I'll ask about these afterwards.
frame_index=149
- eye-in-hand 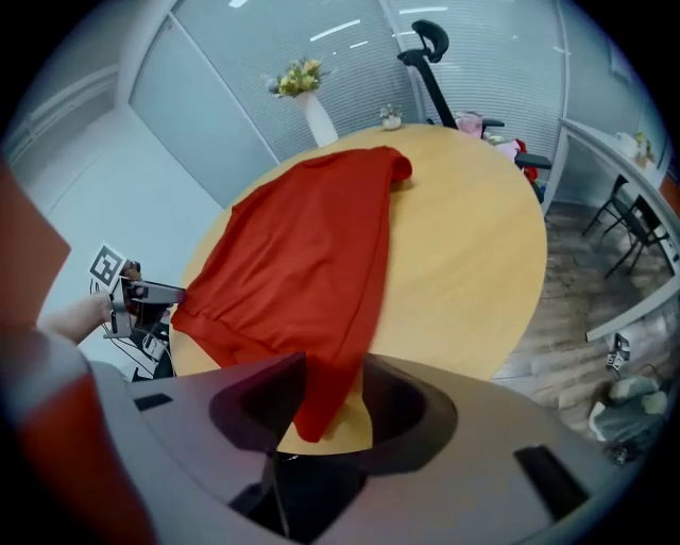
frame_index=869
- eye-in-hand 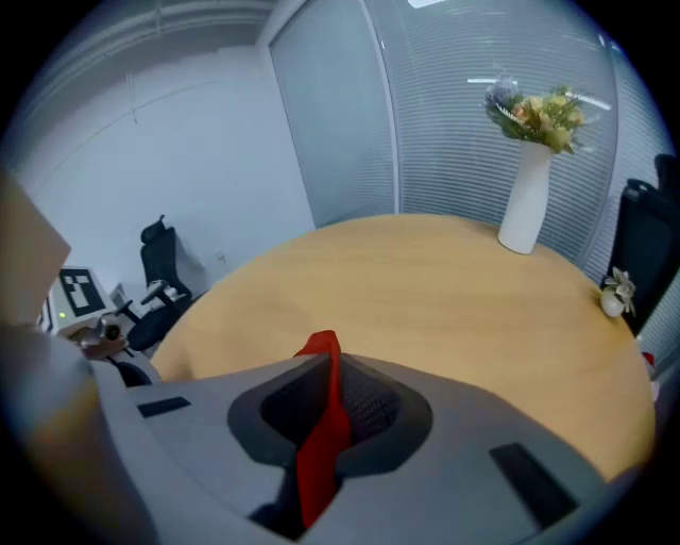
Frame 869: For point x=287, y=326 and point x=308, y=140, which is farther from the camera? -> point x=308, y=140
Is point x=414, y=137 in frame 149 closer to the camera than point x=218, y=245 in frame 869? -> Yes.
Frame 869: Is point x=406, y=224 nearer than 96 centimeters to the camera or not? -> Yes.
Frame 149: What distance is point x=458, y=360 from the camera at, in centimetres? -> 8.8
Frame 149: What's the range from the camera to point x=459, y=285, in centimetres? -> 11.4
